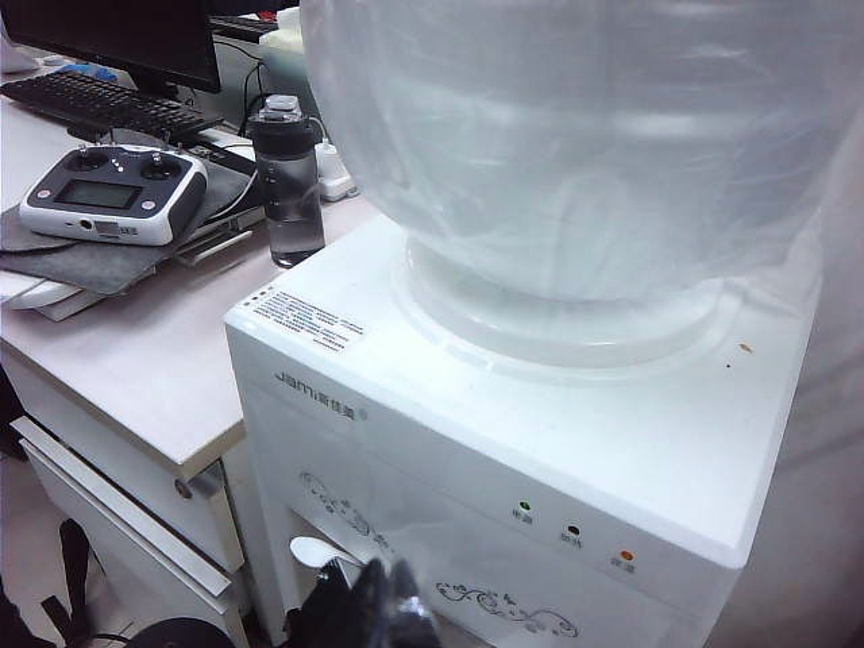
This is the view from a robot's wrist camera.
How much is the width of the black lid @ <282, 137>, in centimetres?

approximately 4.2 cm

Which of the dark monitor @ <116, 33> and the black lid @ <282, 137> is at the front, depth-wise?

the black lid

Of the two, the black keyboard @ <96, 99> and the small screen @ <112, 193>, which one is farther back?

the black keyboard

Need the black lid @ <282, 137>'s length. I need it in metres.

approximately 0.075 m

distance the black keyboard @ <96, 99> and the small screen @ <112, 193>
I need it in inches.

approximately 18.4 in

